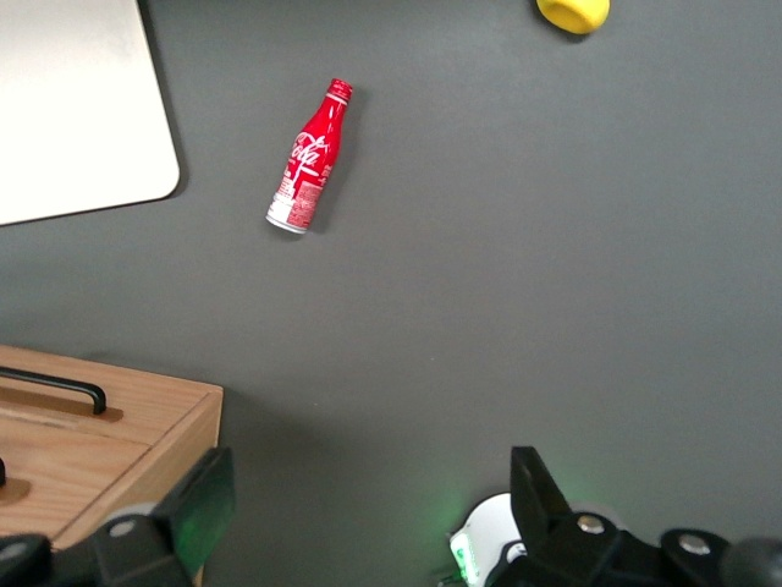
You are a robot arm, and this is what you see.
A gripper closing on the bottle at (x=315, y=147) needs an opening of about 5.3 centimeters.
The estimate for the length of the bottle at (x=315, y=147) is 19.1 centimeters.
